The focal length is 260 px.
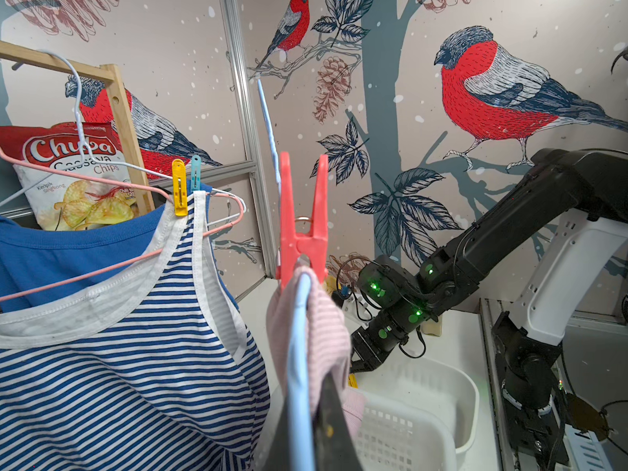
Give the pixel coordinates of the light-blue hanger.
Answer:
(298, 359)

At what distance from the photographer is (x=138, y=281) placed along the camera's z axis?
299mm

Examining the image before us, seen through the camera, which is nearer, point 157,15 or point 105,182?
point 105,182

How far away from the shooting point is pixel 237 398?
333mm

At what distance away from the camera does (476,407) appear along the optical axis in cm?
42.9

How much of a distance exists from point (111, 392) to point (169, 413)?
75 mm

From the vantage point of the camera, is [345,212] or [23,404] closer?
[23,404]

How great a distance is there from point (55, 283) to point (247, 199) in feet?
2.316

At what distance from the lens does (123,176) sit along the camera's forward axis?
50.4cm

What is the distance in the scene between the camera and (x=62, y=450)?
284 mm

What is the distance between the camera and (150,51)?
62.8 cm

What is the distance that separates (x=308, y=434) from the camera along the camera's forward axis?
0.066 m

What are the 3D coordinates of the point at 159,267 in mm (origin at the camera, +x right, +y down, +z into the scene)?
(-176, 33, 294)

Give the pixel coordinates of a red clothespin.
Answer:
[288, 235]

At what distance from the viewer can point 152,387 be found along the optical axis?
0.306 m

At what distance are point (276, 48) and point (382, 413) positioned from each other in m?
0.907

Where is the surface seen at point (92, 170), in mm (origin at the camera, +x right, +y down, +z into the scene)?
(-404, -110, 464)

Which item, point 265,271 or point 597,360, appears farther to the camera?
point 265,271

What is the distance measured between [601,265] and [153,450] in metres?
0.626
